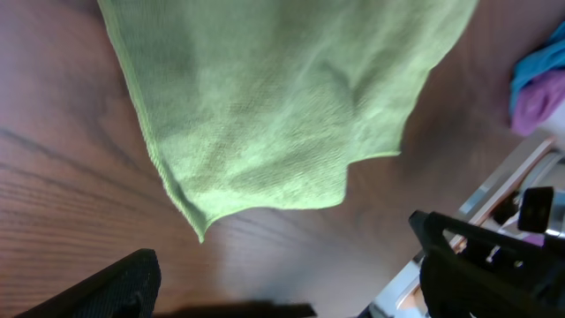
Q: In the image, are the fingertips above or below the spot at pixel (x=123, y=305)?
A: Above.
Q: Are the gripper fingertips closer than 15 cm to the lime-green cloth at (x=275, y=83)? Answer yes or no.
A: Yes.
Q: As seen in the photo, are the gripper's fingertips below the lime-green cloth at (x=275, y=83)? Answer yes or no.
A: Yes.
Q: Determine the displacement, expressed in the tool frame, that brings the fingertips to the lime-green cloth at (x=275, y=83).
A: Left 0.5 cm, up 3.5 cm and forward 11.6 cm.
